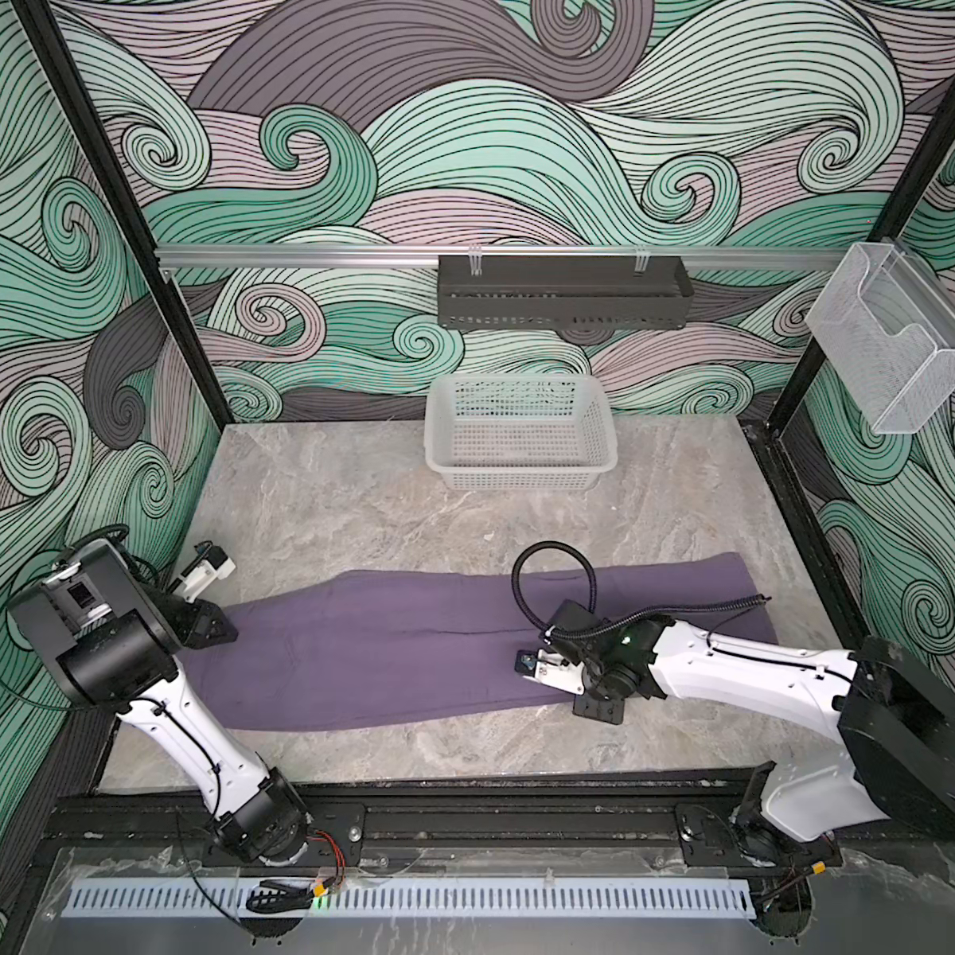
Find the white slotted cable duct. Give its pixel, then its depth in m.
(646, 905), 0.704 m
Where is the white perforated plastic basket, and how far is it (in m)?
(481, 431), 1.219 m
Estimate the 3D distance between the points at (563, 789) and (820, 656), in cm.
46.9
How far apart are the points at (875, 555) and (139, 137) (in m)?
1.337
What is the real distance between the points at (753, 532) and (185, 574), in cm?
95.9
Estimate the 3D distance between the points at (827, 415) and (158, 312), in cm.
125.8
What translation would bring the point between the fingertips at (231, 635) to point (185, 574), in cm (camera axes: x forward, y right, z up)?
-7.3, -3.5, 10.9
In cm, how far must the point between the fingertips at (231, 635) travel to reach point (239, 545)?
18.1
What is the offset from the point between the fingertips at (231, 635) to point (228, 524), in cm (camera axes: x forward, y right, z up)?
15.9, -7.2, 16.1
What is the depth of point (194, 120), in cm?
82.9
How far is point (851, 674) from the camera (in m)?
0.461
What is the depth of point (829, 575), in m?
1.053
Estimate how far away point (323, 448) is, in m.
1.198
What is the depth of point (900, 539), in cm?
92.9
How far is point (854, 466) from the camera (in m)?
1.043
